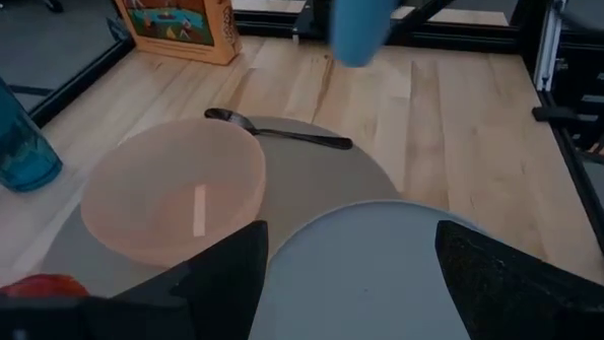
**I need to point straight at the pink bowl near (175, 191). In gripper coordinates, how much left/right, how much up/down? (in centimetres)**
You'd move 19.1 centimetres to the left and 8.9 centimetres down.

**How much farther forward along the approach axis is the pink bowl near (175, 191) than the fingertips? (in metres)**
Approx. 0.262 metres.

